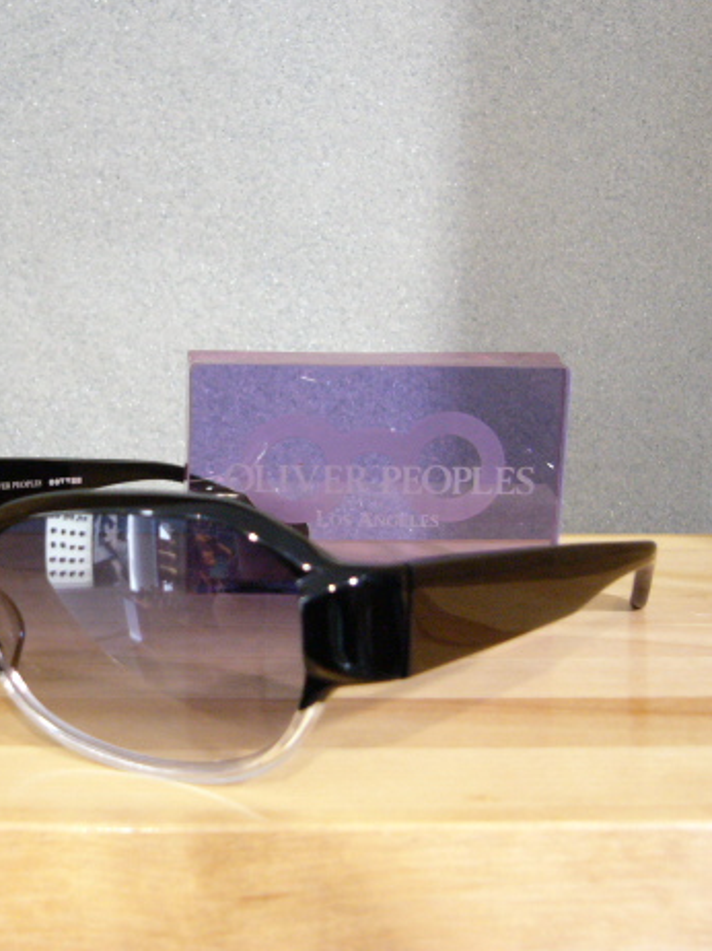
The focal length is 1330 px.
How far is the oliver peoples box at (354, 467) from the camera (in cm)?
32.5
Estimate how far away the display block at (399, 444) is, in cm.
32.5
